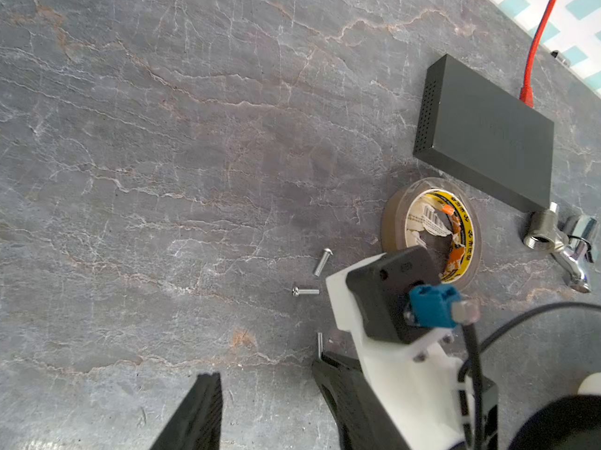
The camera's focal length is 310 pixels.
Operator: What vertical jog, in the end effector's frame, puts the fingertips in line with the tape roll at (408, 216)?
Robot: down 4.1 centimeters
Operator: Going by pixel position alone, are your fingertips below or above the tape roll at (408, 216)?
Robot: below
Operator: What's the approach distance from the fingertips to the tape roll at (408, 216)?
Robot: ~19.3 centimeters
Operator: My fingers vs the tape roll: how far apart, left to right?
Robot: right 12.3 centimeters
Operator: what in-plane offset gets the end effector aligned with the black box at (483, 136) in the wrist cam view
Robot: right 20.7 centimeters, up 1.5 centimeters
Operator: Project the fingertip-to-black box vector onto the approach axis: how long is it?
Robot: ~24.7 centimeters
